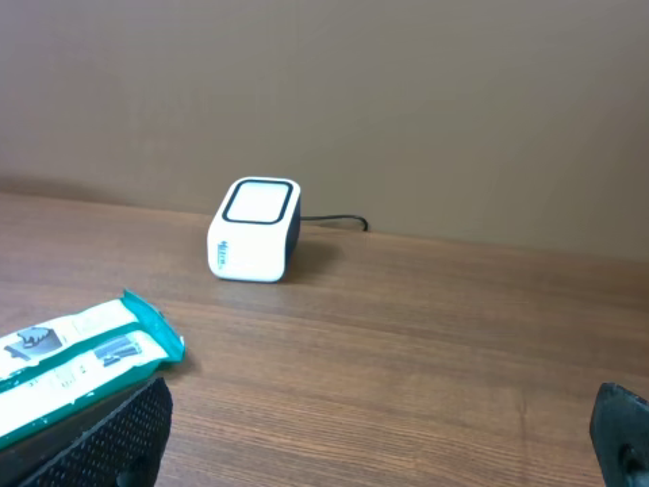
Are my fingertips within 70 cm of the pale green pouch located at [29, 378]? Reply YES or NO.
Answer: YES
